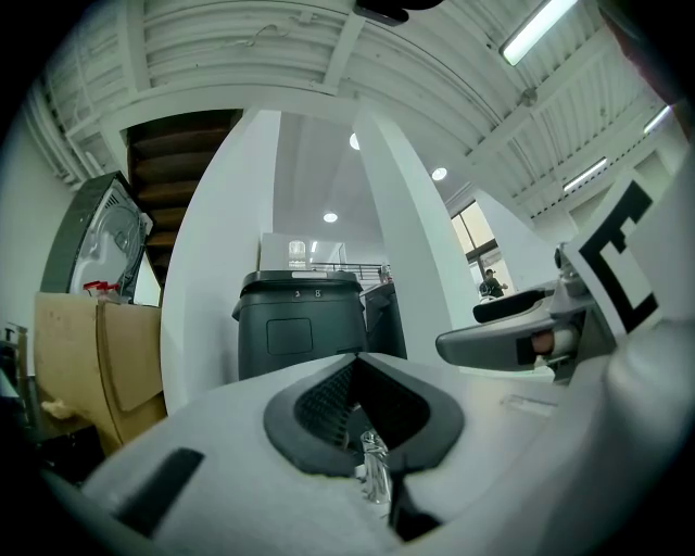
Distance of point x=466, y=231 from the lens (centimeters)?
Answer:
515.9 cm
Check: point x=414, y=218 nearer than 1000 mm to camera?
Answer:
yes
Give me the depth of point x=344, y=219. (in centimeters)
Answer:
596.3 cm
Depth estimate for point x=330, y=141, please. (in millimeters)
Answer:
3553 mm
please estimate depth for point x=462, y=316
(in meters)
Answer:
0.453 m
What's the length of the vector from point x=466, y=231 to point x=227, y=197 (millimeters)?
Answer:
6635 mm
